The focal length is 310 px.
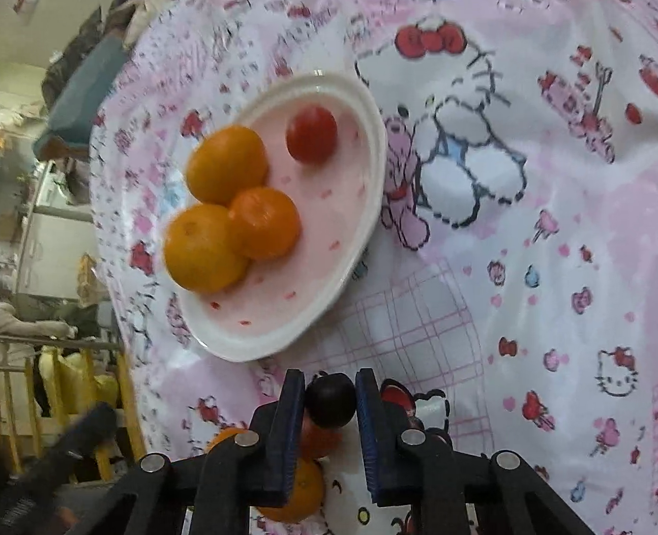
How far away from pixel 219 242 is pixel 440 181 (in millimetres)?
132

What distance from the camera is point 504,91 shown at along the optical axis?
115 mm

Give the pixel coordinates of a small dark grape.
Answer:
(330,402)

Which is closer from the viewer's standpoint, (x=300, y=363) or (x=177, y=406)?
(x=300, y=363)

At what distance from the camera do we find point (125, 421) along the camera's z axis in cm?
116.8

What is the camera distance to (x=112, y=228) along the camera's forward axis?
405 mm

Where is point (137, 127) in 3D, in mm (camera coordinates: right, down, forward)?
(-299, -229, 393)

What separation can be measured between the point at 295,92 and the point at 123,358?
1.526 metres

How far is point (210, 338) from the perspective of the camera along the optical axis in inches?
7.58

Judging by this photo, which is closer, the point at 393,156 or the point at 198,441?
the point at 393,156

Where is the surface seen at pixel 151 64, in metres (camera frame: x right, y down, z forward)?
(-0.309, -0.369, 0.402)

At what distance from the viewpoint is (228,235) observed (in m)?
0.186

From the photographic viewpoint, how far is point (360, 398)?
9.9 cm

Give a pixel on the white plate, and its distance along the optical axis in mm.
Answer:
(261, 340), 165 mm

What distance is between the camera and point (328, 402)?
0.366ft

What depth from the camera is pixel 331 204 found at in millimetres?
181

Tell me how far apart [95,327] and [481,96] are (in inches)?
95.62

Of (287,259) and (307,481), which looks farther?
(287,259)

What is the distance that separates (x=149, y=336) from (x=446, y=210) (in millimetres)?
283
